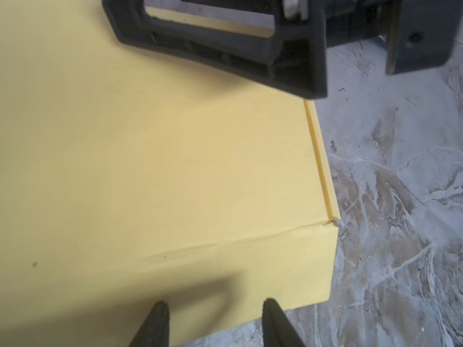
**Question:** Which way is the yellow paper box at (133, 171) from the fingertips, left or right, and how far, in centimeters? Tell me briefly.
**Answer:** Estimate: 3.1 centimeters to the left.

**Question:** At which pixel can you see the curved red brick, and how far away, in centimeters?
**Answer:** This photo doesn't show any curved red brick.

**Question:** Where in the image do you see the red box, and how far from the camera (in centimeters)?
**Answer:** There isn't a red box in this view.

